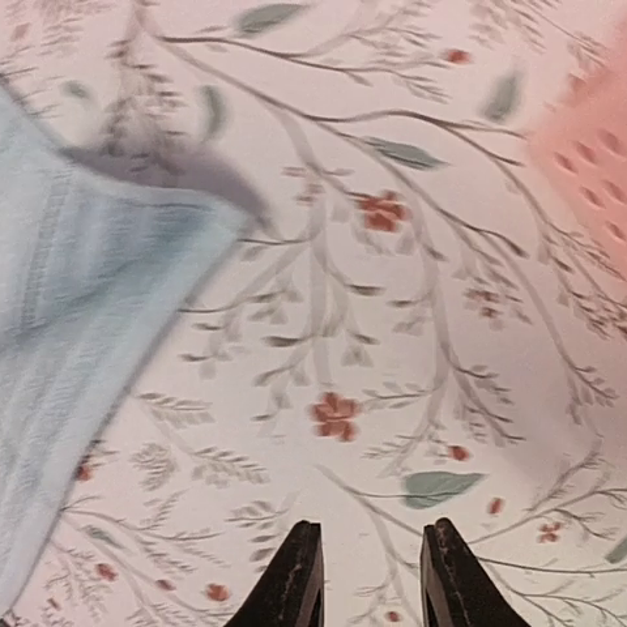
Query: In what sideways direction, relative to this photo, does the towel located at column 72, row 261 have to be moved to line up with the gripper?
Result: right
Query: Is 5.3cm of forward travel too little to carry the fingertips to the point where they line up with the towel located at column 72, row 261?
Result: yes
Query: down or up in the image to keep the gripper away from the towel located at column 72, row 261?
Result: down
